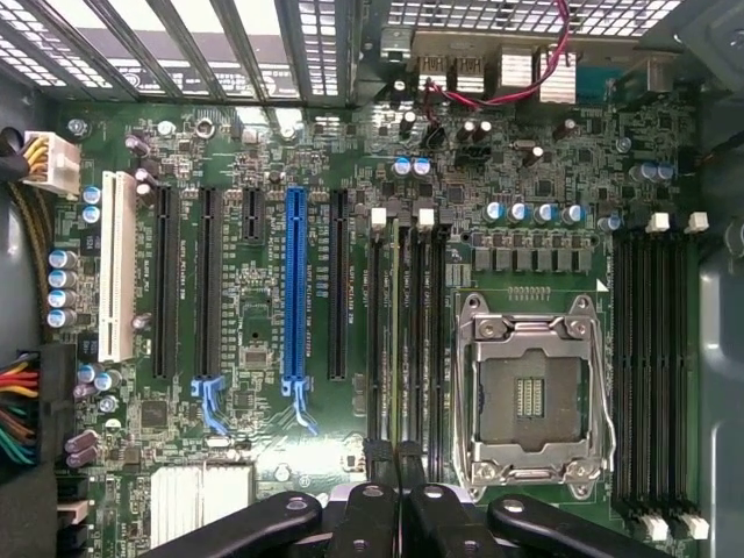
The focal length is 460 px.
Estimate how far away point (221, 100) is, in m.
0.221
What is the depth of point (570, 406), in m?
0.229
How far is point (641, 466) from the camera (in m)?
0.230
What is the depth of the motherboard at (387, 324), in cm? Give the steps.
Physical span ≈ 31.5 cm
Edge pixels: (56, 326), (695, 324)
Apparent span = √((695 − 56)² + (326 − 324)²) = 639 px
Depth = focal length × physical span / apparent span = 460 × 31.5 / 639 = 22.7 cm
